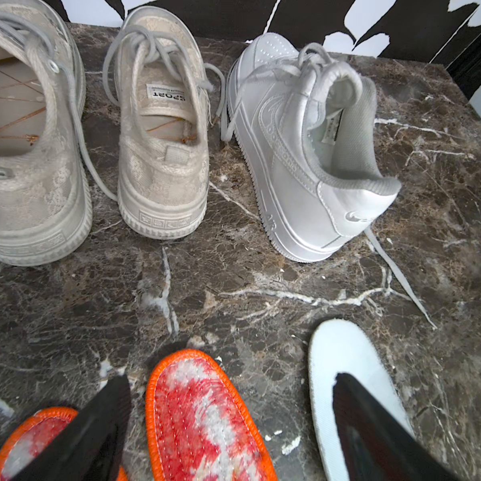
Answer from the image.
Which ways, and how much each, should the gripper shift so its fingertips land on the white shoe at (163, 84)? 5.9 cm to the left / 9.0 cm up / 22.0 cm forward.
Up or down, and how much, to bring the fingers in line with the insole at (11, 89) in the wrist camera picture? 8.7 cm up.
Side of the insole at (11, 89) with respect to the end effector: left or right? Left.
